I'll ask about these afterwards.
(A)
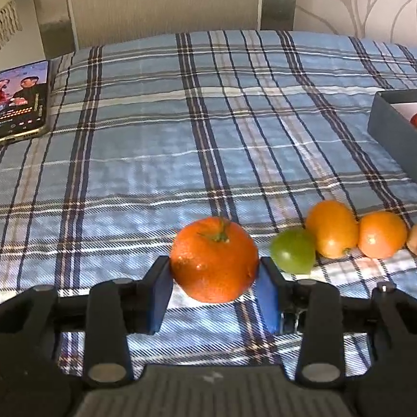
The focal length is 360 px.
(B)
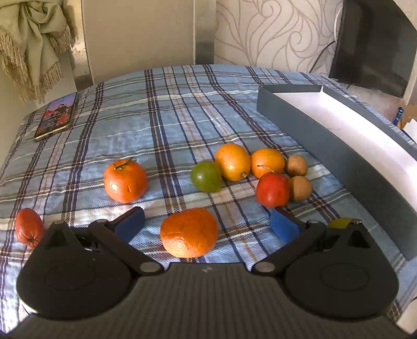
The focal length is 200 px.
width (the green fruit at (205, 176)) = 2.7 centimeters
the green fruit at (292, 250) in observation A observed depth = 20.4 centimeters
